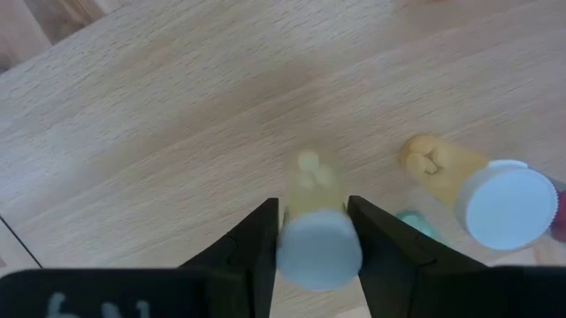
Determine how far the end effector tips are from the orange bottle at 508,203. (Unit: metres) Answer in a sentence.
The orange bottle at 508,203 sits 0.060 m from the gripper's fingertips.
